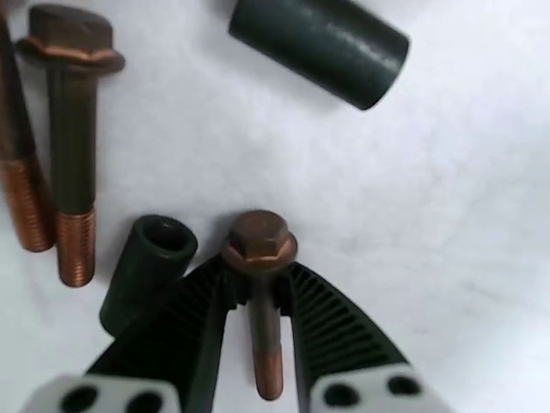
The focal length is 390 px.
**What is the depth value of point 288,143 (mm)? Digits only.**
107

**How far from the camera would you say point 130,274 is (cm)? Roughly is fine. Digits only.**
11

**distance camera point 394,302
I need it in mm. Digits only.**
130

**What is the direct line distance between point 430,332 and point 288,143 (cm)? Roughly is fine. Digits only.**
8

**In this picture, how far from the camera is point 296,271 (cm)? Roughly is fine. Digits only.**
11

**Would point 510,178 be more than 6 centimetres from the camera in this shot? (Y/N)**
Y

